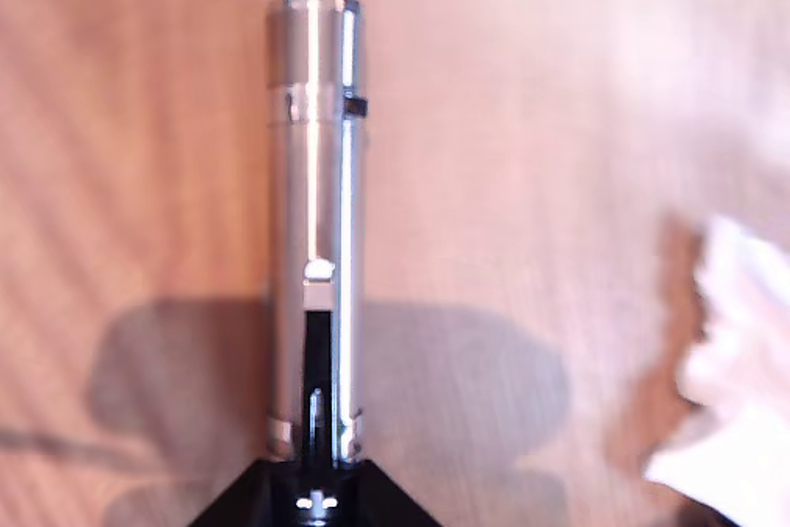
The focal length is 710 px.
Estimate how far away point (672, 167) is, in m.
0.17
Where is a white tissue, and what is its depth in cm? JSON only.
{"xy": [725, 459], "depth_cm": 16.8}
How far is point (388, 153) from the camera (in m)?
0.15
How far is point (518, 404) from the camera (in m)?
0.17
